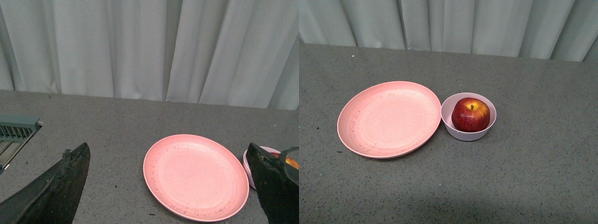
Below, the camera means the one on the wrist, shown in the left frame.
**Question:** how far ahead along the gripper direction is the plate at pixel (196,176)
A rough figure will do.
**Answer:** About 21 centimetres

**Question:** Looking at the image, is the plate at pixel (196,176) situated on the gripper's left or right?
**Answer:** Right

